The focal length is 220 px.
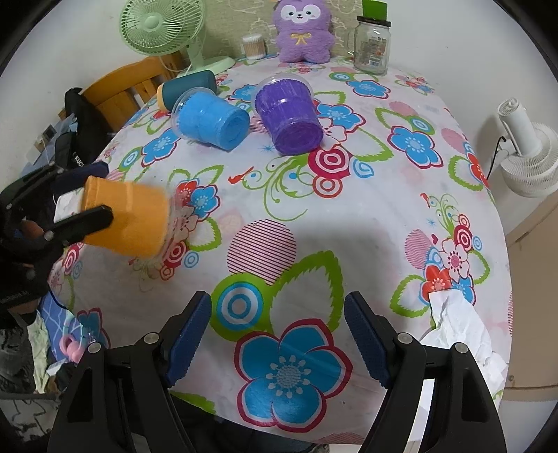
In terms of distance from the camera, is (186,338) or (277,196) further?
(277,196)

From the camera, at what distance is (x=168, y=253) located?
19.2cm

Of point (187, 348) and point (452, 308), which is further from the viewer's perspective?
point (452, 308)

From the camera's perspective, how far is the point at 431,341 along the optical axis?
12.4 centimetres

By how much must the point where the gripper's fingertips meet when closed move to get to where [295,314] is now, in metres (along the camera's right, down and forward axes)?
(0.012, 0.021, 0.025)

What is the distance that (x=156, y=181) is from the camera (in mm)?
243

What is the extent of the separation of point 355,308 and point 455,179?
229 mm

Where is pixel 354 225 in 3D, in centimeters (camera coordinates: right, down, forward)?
(6.8, -1.2, 18.0)

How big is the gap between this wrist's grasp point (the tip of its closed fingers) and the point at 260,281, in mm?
43

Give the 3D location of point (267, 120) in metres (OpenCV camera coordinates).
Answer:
(-0.010, -0.125, 0.202)

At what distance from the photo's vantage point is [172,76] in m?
0.494

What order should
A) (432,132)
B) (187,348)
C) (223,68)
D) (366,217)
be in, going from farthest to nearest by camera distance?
(223,68)
(432,132)
(366,217)
(187,348)

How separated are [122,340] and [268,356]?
14.9 centimetres

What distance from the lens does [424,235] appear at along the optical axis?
16.6 cm

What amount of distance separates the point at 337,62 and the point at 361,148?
0.354m

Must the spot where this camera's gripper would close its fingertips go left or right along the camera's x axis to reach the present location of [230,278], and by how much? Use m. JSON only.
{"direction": "left", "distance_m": 0.040}

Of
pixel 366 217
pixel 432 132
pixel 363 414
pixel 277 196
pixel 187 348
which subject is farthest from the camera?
pixel 432 132

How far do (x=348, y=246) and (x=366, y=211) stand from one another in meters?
0.040

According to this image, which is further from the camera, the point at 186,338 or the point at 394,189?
the point at 394,189

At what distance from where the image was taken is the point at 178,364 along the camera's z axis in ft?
0.221

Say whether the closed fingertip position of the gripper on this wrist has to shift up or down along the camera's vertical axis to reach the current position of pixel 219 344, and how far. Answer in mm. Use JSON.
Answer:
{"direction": "down", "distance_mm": 46}

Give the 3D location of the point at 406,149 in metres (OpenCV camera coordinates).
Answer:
(0.161, -0.111, 0.216)

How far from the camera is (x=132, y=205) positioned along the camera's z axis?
13.0 centimetres

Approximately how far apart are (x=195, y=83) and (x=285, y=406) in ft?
1.506

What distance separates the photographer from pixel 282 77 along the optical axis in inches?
7.57

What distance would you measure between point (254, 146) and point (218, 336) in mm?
209

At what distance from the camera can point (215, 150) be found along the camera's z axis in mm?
252
